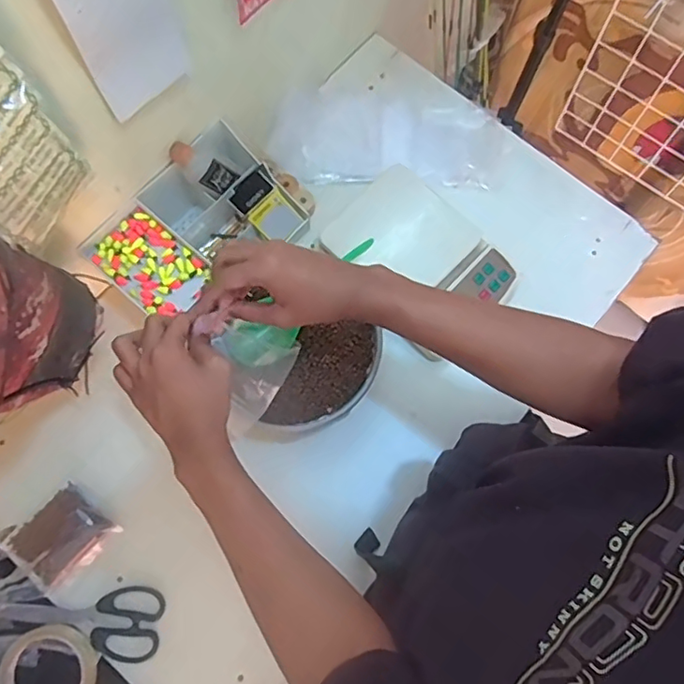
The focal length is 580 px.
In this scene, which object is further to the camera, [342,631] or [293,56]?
[293,56]

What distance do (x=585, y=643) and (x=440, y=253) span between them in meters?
0.522

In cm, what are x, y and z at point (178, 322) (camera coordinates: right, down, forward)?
(-13.9, -1.6, 49.5)

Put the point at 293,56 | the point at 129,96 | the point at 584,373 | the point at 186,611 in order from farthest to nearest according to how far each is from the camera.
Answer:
the point at 293,56 → the point at 186,611 → the point at 129,96 → the point at 584,373

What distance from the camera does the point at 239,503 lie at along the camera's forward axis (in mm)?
435

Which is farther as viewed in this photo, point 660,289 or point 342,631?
point 660,289

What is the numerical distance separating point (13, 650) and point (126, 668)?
11.9cm

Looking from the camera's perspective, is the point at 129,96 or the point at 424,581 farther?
the point at 129,96

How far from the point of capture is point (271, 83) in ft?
2.458

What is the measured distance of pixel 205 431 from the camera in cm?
45.9

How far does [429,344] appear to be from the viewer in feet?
1.540

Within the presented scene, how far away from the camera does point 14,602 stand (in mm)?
630

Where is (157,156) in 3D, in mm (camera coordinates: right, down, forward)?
(-206, -207, 651)

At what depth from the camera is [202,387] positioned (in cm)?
46.9

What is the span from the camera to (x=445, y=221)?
72.1cm

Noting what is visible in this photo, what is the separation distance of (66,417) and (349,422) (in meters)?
0.330

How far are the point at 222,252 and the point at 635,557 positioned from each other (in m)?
0.367

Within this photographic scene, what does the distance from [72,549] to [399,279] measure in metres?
0.459

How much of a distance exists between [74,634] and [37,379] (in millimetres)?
283

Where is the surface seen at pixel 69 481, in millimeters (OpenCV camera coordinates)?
(-306, 156, 653)

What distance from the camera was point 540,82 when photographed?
3.773 feet

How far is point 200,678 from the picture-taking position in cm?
62.0

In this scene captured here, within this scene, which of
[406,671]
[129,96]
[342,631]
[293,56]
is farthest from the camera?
[293,56]
